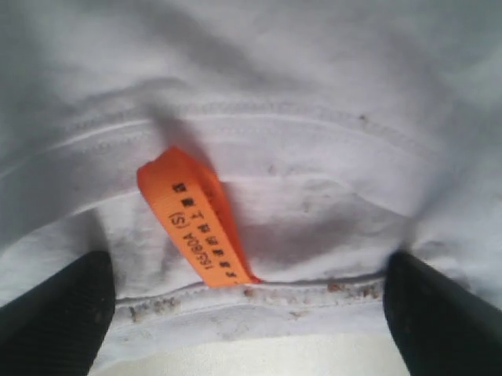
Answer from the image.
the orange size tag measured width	1.8 centimeters.
